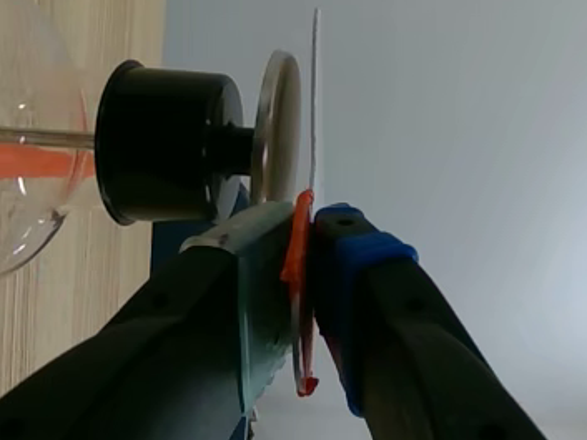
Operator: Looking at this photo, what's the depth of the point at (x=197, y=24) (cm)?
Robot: 125.9 centimetres from the camera.
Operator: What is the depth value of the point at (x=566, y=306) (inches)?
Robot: I'd say 77.2 inches.
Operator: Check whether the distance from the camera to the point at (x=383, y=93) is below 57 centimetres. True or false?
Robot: False
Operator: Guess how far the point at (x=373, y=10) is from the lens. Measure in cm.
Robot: It's roughly 119.2 centimetres from the lens.
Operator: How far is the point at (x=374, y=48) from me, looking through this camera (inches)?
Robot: I'd estimate 49.9 inches.
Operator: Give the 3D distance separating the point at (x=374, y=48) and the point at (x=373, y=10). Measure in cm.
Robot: Around 9.1 centimetres, point to point.
